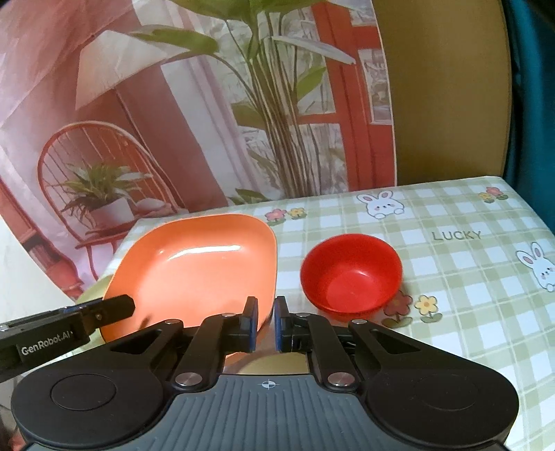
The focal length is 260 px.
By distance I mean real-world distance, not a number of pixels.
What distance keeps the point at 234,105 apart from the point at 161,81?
0.15 m

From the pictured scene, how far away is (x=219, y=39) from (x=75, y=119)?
14.55 inches

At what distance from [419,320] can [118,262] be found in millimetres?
590

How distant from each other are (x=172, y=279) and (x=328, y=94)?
15.94 inches

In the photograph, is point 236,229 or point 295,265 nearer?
point 236,229

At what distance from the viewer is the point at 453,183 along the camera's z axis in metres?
0.44

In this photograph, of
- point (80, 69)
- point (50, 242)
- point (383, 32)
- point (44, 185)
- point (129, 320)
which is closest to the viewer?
point (129, 320)

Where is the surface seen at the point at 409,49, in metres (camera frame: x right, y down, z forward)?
(0.259, -0.342, 0.312)

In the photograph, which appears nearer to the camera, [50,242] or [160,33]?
[160,33]

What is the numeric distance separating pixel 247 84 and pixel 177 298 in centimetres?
39.0

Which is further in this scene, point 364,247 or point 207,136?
point 207,136

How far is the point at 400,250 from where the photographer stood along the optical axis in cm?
34.8

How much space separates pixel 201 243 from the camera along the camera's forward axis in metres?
0.23

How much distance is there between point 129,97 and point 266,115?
0.28 metres

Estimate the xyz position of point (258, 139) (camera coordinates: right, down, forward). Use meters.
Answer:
(-0.009, -0.204, 0.493)

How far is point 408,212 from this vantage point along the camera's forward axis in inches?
15.92

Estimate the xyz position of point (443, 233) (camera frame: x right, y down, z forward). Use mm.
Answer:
(285, -12, 341)

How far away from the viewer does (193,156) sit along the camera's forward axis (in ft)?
1.75

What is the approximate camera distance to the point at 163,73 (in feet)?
1.26

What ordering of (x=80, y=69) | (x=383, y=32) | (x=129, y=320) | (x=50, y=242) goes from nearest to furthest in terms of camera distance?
(x=129, y=320)
(x=383, y=32)
(x=80, y=69)
(x=50, y=242)

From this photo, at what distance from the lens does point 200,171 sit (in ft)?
1.84

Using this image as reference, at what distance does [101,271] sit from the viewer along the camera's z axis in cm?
79.2

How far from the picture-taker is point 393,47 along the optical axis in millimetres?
317
